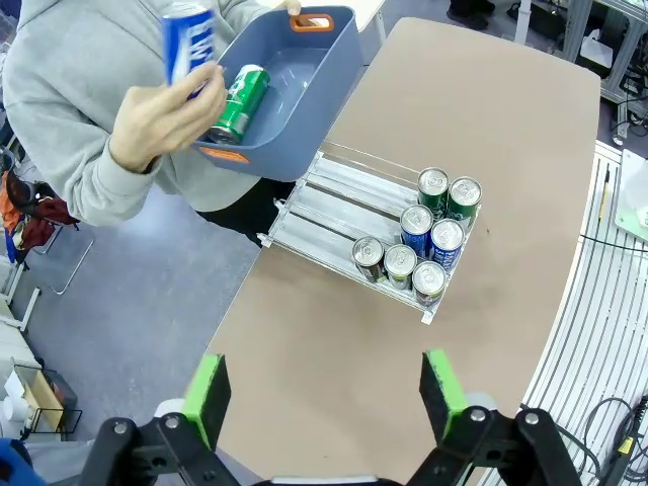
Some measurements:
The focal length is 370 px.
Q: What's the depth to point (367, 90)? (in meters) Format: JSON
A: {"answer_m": 0.835}
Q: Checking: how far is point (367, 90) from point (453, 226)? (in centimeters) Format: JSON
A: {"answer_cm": 47.0}
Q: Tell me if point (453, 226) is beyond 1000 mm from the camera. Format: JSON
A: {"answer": false}
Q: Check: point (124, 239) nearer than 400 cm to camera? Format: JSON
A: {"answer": true}
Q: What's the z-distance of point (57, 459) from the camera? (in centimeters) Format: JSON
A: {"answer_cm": 115.9}
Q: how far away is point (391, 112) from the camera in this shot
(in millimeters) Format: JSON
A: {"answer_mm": 796}
